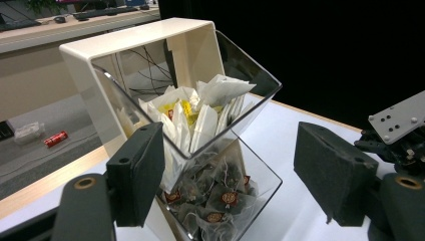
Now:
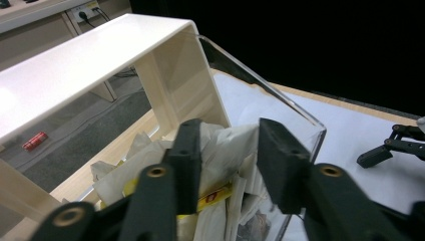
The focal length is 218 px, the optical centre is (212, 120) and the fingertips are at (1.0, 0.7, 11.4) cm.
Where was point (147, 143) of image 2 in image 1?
[175, 88]
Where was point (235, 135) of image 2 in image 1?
[228, 81]
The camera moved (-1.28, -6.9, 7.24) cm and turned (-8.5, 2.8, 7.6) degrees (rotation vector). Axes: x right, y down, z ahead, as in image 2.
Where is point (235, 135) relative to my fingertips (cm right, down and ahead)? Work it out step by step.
In image 1: (228, 81)
Lens distortion: small
With the camera's turn undone = (228, 81) rotated by (8.5, -2.8, -7.6) degrees = (210, 45)
Parallax in y = 45 - 135 = -90 px
Pixels from centre = 45 - 120 = -75 px
Depth = (focal length * move down - pixels from centre * move ahead) / parallax = (218 * (-6.9) - (-75) * 7.24) / (-90) = (-1504.2 - (-543)) / (-90) = -961.2 / (-90) = 10.7 cm
Right of the camera = (x - centre x) * depth / focal length = (235 - 212) * 10.7 / 218 = 1.1 cm
Down from the camera = (y - centre y) * depth / focal length = (135 - 120) * 10.7 / 218 = 0.7 cm
From the fingertips = (right, down, depth) - fingertips = (1.1, 0.7, 10.7) - (1.0, 0.7, 11.4) = (0.1, 0.0, -0.7) cm
Is that point where the fingertips would close? yes
